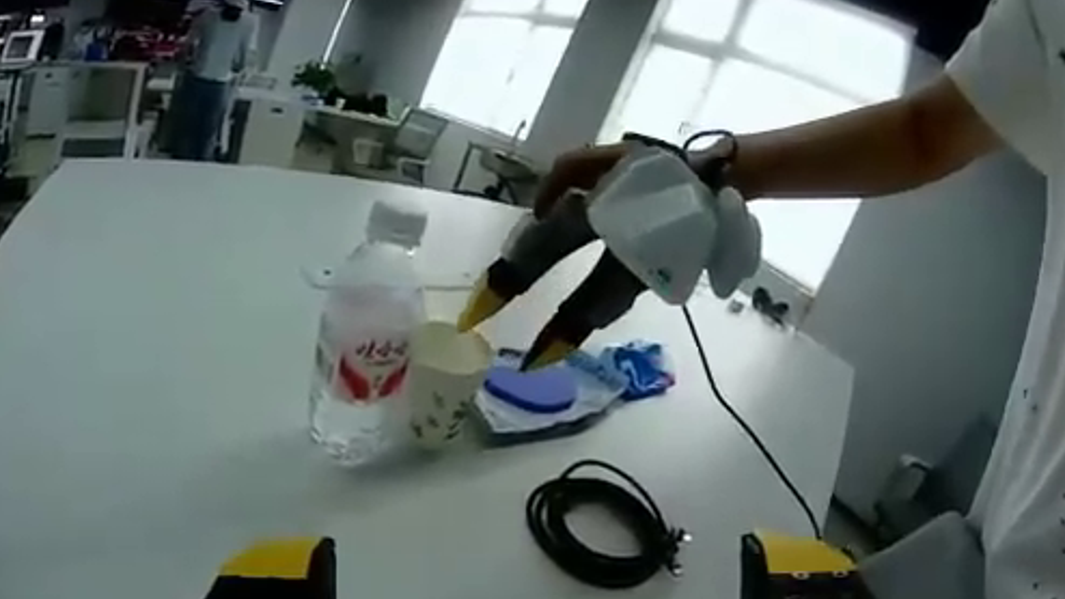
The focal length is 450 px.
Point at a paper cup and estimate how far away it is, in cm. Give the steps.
Pixel: (451, 358)
Edges: (414, 435), (458, 332)
Span in the image = √((458 - 414)² + (435 - 332)²) = 112 px
Physical span ≈ 8.4 cm
Distance = focal length · physical span / span in the image = 450 · 8.4 / 112 = 33.8 cm
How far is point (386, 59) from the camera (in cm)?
453.8
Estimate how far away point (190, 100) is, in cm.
168.9
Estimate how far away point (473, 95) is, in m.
3.738
